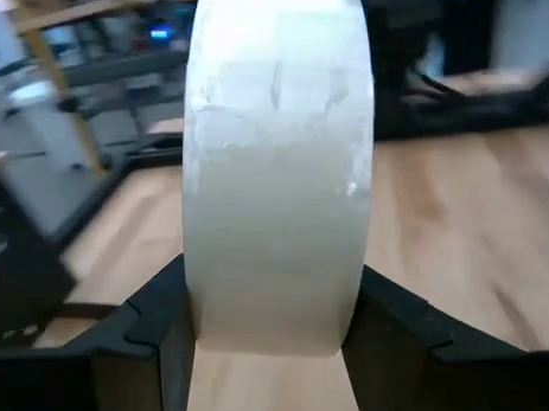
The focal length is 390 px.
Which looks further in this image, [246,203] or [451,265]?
[451,265]

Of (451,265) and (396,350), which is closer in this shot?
(396,350)

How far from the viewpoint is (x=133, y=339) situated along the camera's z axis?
0.193ft

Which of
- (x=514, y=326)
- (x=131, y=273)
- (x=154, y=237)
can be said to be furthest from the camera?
(x=154, y=237)

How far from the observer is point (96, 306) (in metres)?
0.329

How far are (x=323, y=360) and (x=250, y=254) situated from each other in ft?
0.685

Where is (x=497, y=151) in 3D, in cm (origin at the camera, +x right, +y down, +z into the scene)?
(23.2, -5.7, 42.4)

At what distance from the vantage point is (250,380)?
0.259m

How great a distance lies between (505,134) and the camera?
1.466 feet

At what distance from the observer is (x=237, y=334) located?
0.293ft

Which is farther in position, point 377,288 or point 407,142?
point 407,142

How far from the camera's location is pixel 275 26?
0.270 feet

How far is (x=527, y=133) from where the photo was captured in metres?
0.440

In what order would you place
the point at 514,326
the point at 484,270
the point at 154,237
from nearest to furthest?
the point at 514,326, the point at 484,270, the point at 154,237

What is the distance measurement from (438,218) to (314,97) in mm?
313

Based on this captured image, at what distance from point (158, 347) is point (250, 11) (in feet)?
0.232

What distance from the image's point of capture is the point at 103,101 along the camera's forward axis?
2.456m

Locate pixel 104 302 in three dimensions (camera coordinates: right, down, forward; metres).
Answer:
(-0.160, 0.092, 0.348)

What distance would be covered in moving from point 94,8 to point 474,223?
6.832ft

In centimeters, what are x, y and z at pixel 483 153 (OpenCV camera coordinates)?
(21.8, -5.5, 42.6)

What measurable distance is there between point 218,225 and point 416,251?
0.932ft

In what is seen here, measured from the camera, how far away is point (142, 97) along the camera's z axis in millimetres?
2411

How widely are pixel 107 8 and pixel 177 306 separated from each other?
85.49 inches
